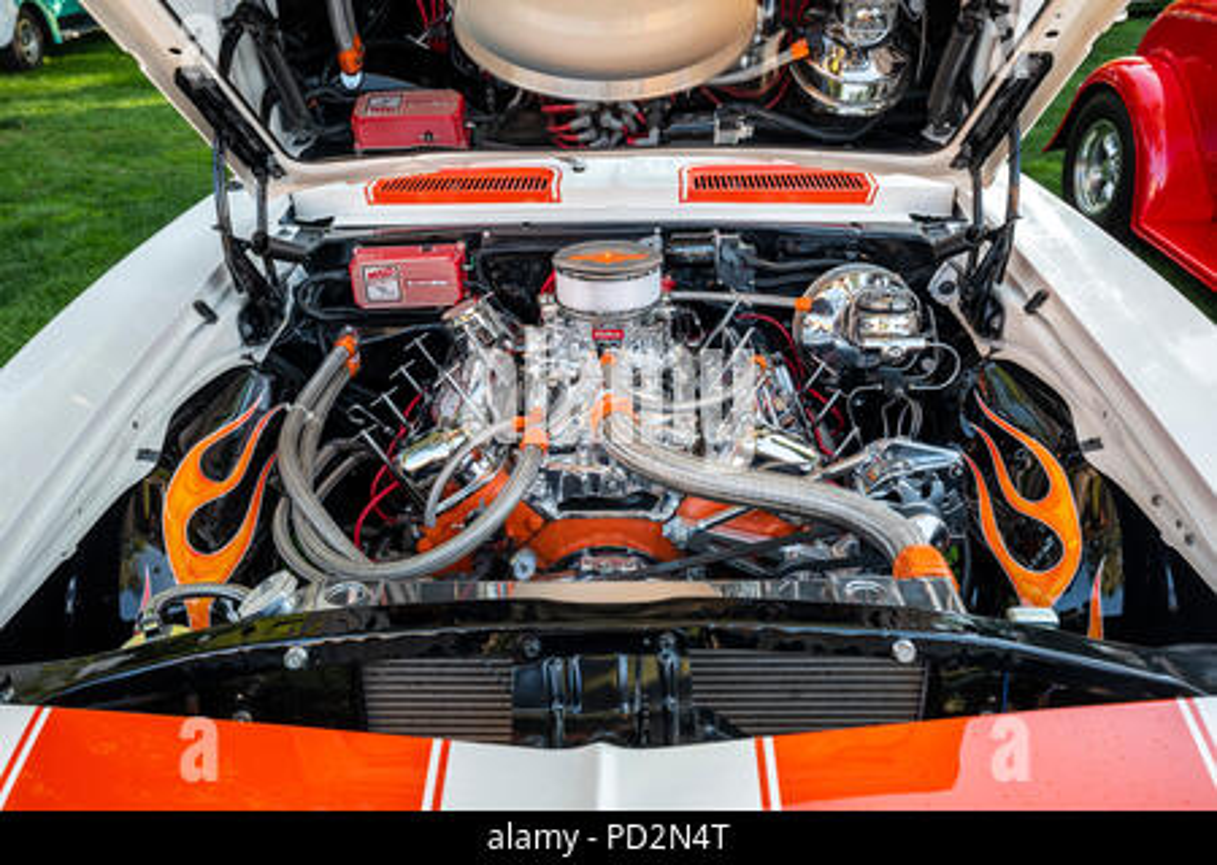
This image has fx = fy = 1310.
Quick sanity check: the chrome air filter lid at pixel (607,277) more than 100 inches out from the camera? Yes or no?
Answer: No.
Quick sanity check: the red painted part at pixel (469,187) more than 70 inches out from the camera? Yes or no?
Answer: Yes.
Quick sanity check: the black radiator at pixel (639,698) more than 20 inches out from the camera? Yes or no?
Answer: Yes.
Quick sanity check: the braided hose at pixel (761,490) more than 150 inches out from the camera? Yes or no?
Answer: No.
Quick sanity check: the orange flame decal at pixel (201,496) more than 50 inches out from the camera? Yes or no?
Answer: Yes.
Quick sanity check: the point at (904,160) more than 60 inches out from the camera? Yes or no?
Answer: Yes.
